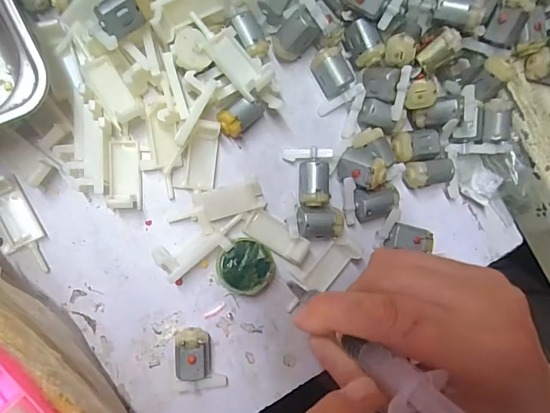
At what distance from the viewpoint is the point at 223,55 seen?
226 mm

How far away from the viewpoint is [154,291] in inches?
9.23

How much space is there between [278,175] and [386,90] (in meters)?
0.083

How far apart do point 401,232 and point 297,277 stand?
0.233 ft

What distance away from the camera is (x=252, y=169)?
251 millimetres

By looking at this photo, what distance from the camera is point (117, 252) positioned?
231 mm

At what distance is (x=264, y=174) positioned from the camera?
0.829 feet

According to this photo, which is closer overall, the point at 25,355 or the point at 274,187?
the point at 25,355

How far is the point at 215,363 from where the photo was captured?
0.240 m

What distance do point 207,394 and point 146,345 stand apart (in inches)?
1.88

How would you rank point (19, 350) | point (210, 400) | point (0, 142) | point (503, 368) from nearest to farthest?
point (503, 368), point (19, 350), point (0, 142), point (210, 400)

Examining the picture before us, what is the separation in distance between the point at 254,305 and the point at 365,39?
0.178m

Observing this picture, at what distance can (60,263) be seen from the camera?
0.224 metres

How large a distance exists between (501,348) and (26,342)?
20.7 cm

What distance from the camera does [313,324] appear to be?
0.563 feet

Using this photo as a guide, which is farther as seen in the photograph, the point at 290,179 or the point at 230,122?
the point at 290,179

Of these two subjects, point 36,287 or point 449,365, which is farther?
point 36,287

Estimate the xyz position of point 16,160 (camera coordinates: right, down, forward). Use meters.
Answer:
(-0.151, -0.027, 0.219)

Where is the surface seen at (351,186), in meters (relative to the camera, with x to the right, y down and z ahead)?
(0.047, -0.013, 0.246)

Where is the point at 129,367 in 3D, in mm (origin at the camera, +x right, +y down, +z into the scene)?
(-87, 96, 230)

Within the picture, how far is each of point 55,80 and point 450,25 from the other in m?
0.239

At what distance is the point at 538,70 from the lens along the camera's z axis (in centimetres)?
26.5

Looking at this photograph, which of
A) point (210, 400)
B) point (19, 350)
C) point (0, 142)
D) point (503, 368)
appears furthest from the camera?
point (210, 400)
